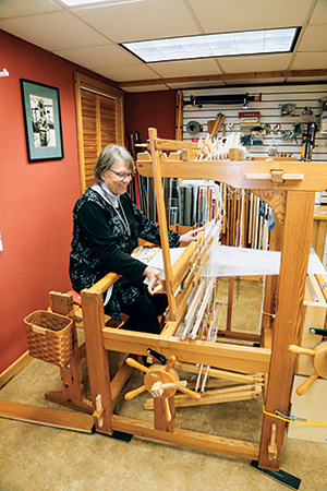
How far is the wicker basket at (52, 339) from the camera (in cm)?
197.7
